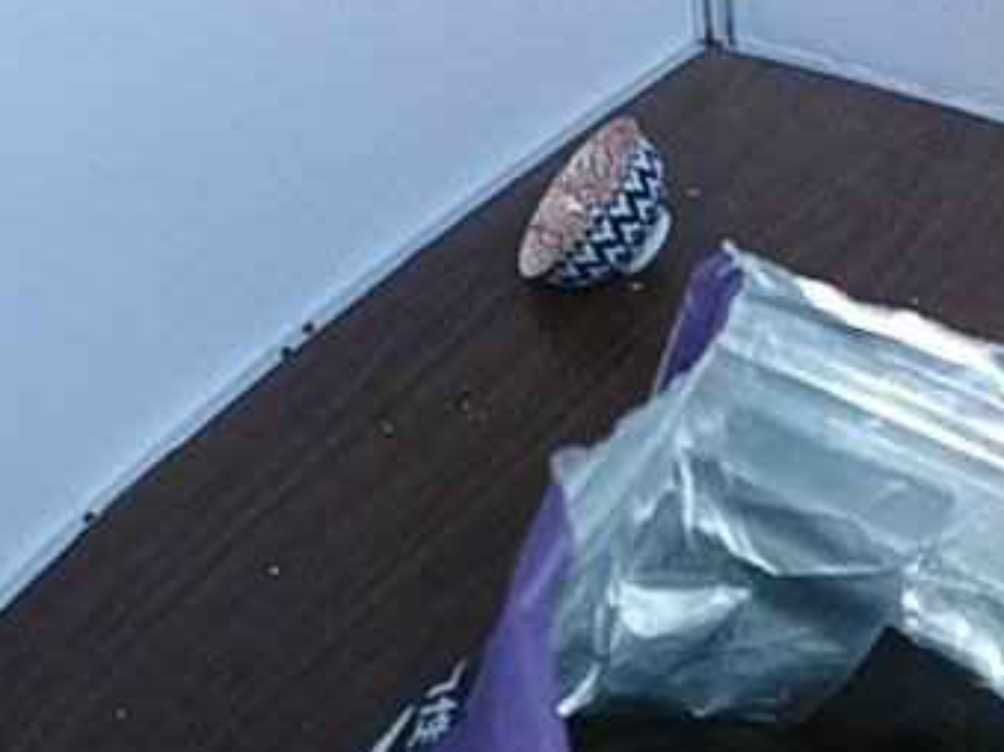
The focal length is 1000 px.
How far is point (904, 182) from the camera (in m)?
0.656
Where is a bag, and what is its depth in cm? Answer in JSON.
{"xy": [762, 670], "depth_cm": 18.6}
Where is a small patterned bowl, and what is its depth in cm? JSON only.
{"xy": [599, 226], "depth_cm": 54.5}
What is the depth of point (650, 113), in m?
0.762
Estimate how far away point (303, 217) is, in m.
0.627
